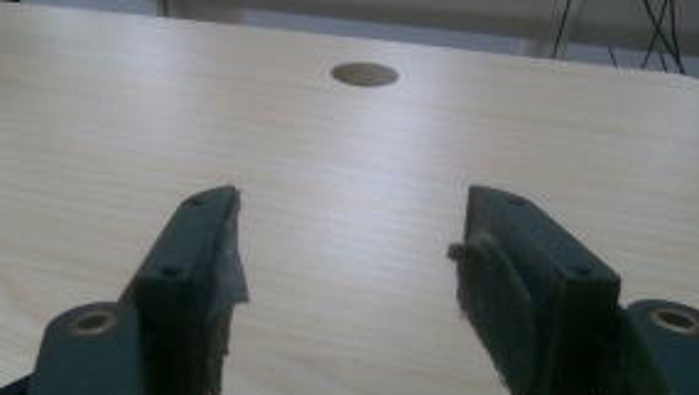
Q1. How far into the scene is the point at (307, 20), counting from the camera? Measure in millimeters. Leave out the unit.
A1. 1646

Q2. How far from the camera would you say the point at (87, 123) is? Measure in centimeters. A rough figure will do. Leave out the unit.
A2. 31

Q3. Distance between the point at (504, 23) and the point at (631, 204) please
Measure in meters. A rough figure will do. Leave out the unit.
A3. 1.40

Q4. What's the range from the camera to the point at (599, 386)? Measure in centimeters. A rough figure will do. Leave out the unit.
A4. 8

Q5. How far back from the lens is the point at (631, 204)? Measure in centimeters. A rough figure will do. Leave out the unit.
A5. 27

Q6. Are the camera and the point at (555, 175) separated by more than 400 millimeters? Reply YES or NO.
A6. NO

